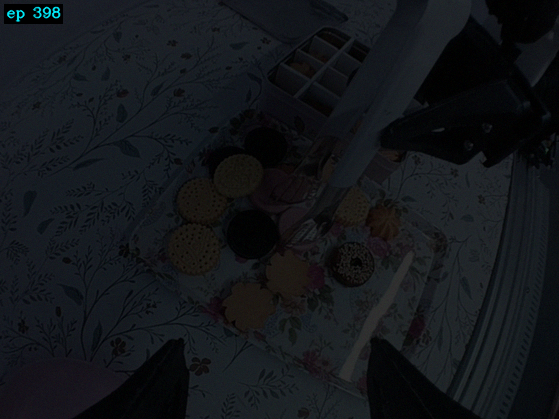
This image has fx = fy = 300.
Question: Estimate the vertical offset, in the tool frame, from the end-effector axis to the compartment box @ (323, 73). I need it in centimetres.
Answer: Up 8.8 cm.

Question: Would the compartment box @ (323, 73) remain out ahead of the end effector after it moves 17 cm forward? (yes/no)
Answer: Yes.

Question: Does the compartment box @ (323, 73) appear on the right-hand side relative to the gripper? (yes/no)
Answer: Yes.

